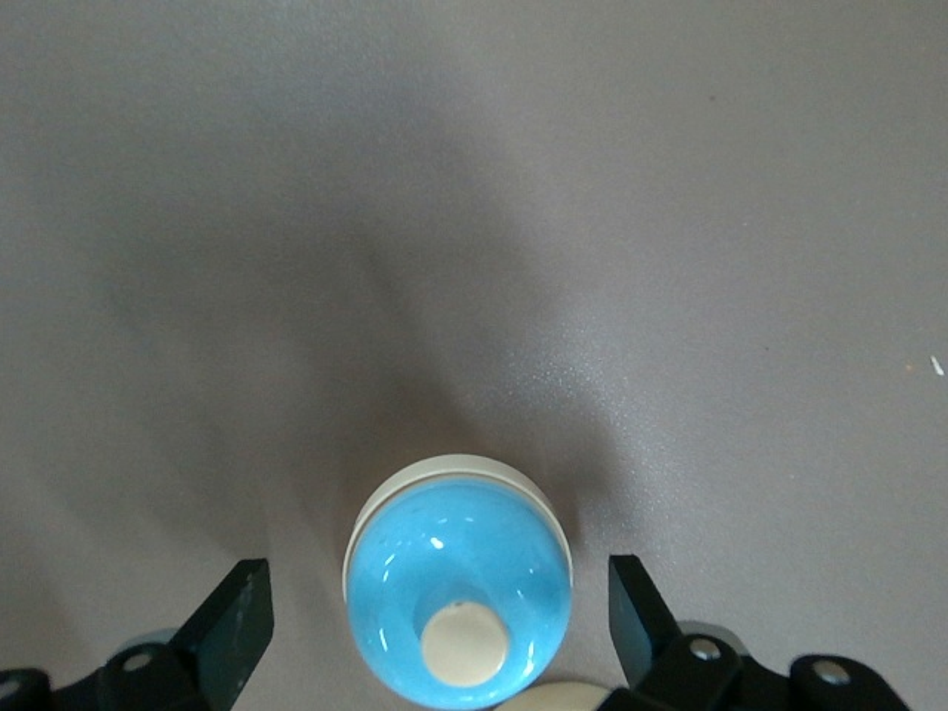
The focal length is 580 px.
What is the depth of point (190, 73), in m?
0.152
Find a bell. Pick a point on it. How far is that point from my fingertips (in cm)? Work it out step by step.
Where the fingertips would meet: at (439, 566), depth ≈ 16.4 cm
Bell: at (443, 571), depth ≈ 12.9 cm
Forward = object depth − fingertip depth = 12.9 − 16.4 = -3.5 cm
Right of the fingertips ≈ 0.3 cm
Down from the fingertips ≈ -1.2 cm
Total distance = √(forward² + right² + down²) = √((-3.5)² + 0.3² + (-1.2)²) = 3.7 cm
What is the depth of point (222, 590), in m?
0.129
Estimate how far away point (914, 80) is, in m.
0.160
